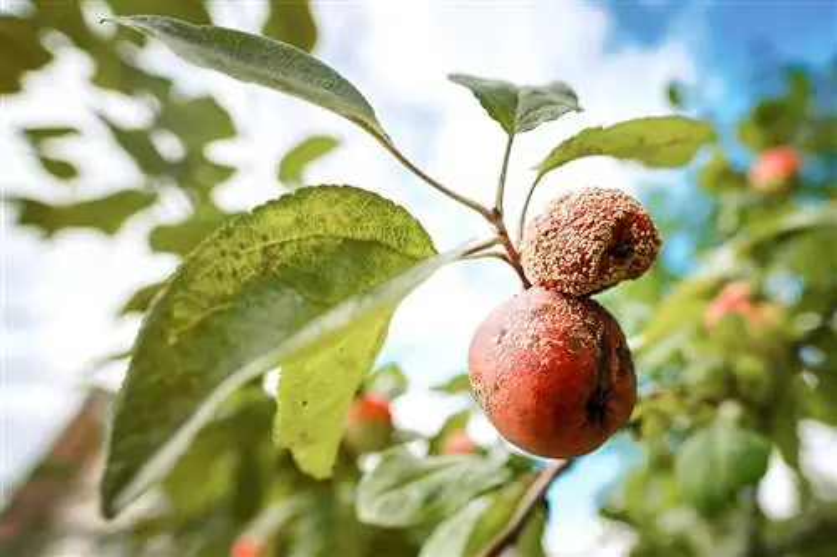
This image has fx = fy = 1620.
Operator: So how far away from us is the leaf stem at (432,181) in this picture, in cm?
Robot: Maybe 38.0 cm.
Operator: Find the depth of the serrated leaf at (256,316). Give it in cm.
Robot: I'd say 31.9 cm.
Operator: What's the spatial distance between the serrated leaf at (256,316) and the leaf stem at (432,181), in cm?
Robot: ~7.7 cm
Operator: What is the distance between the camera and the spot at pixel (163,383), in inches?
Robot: 11.9 in.
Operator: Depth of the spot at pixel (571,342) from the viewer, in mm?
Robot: Roughly 352 mm from the viewpoint.
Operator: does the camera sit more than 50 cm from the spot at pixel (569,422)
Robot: No.
